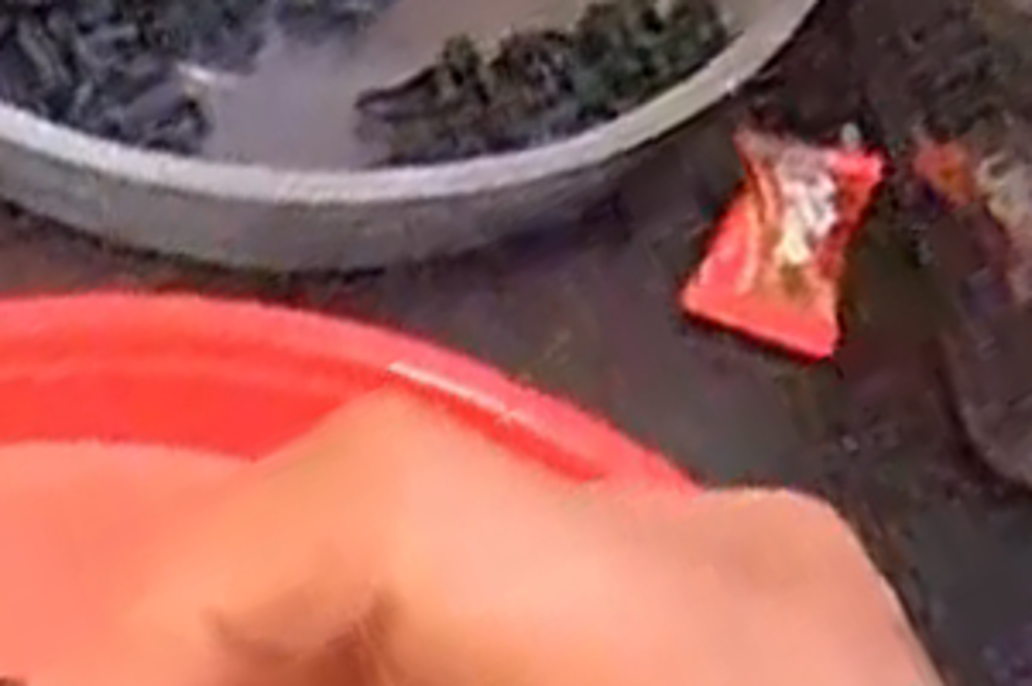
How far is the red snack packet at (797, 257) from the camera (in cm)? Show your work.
Edge pixels: (853, 134), (781, 350)
Actual size ≈ 4.4 cm
Size in the image = √((853 - 781)² + (350 - 134)²) = 228 px
Focal length ≈ 2460 px
Depth = focal length × actual size / size in the image = 2460 × 4.4 / 228 = 47.5 cm
